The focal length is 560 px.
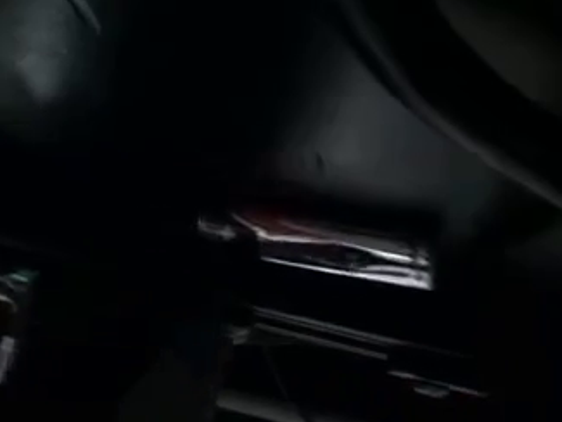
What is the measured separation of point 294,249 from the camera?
0.339 ft

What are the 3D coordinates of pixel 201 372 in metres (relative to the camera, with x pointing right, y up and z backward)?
(-0.013, -0.027, -0.095)

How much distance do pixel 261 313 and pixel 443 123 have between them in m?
0.077

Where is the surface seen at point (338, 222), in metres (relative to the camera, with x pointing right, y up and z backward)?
(0.009, -0.002, -0.092)

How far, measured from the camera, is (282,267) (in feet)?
0.361

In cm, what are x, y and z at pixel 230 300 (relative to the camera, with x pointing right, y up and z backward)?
(-1.1, -1.9, -12.2)

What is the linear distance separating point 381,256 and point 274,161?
0.092ft

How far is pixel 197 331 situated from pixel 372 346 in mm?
46

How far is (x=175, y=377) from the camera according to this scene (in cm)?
8.1

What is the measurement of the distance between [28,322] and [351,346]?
0.221 feet

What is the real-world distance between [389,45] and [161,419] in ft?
0.183

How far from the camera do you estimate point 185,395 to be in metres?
0.086

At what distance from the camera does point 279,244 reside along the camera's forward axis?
0.341ft

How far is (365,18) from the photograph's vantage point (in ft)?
0.174

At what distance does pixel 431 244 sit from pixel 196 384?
0.044 meters

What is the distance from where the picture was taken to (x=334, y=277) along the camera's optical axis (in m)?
0.108

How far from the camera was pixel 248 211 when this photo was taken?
9.7 centimetres

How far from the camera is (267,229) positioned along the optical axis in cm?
10.0
